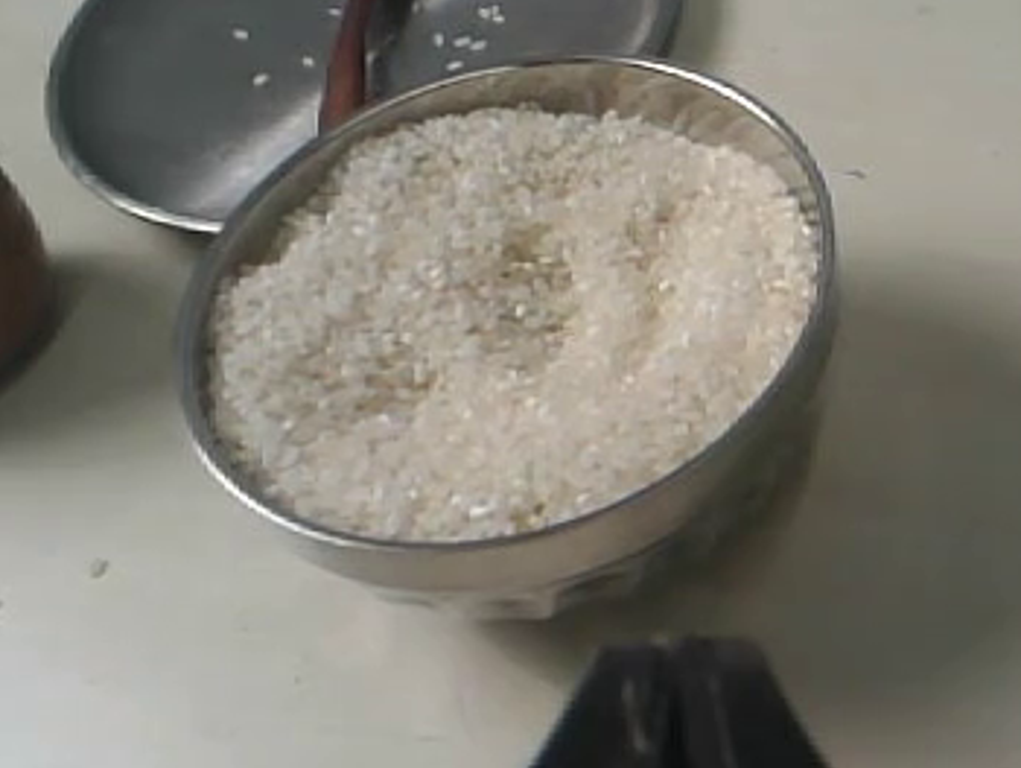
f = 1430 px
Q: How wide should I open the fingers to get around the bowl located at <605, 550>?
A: 0.13 m
